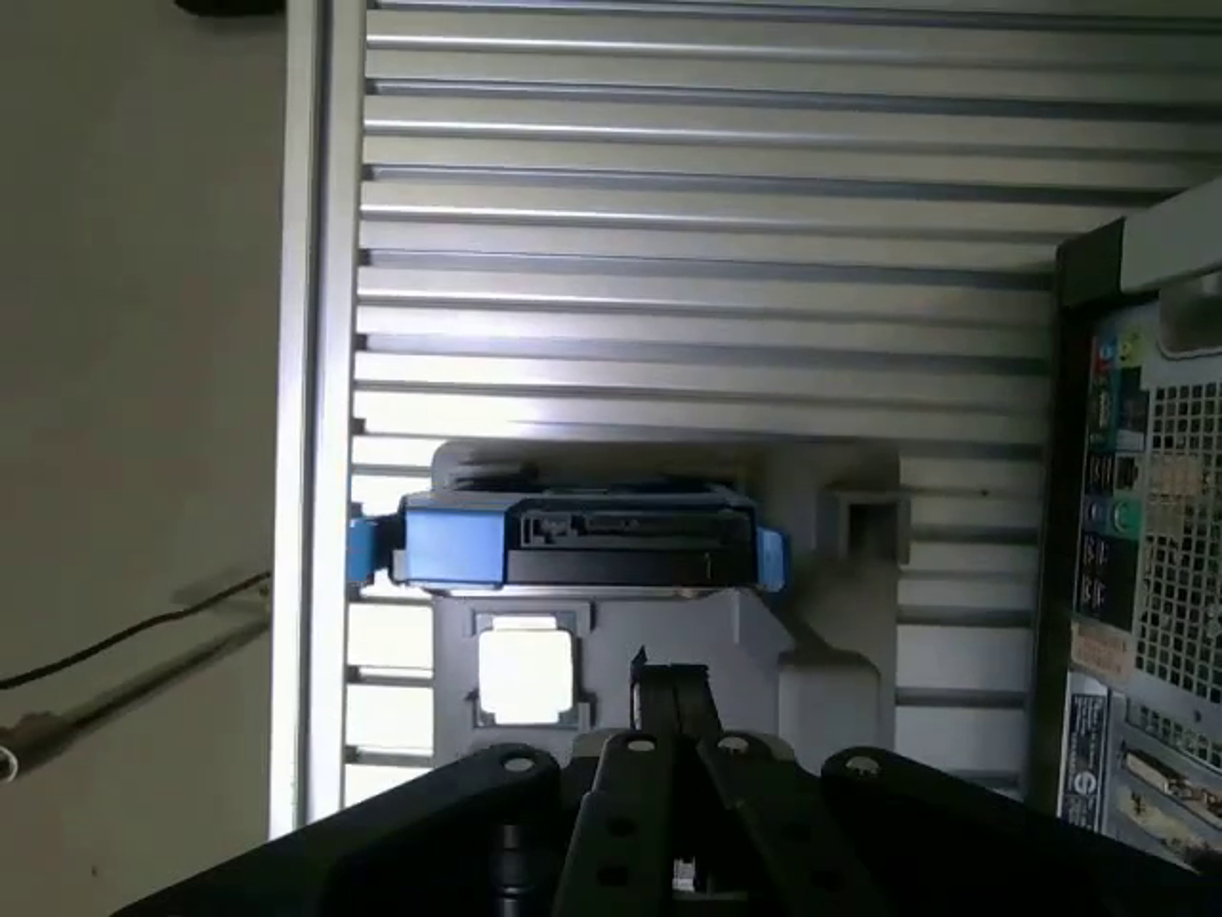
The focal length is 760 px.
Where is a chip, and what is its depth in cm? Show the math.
Location: (522, 671)
Endpoints: (480, 671), (571, 671)
Size in pixels = 571 - 480 = 91 px
Physical size ≈ 4.1 cm
Depth = focal length × physical size / size in pixels = 760 × 4.1 / 91 = 34.2 cm
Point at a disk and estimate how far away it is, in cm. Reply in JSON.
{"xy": [573, 543], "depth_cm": 20.1}
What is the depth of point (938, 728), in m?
0.36
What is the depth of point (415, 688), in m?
0.36
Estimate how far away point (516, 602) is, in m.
0.34
